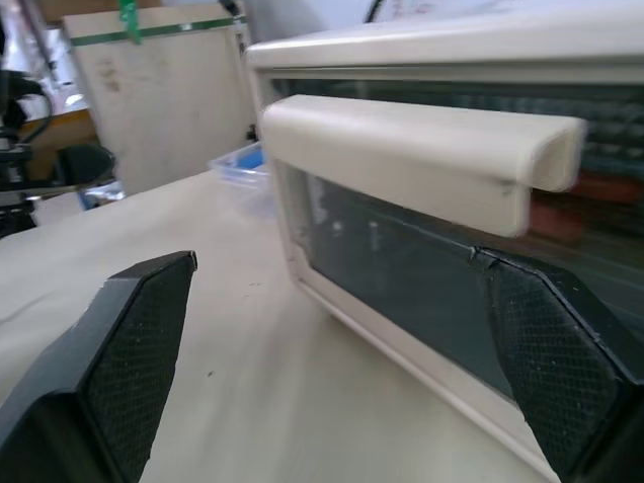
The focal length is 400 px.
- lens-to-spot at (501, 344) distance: 88 millimeters
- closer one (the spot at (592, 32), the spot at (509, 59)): the spot at (592, 32)
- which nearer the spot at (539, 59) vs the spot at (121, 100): the spot at (539, 59)
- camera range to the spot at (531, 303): 76 millimeters
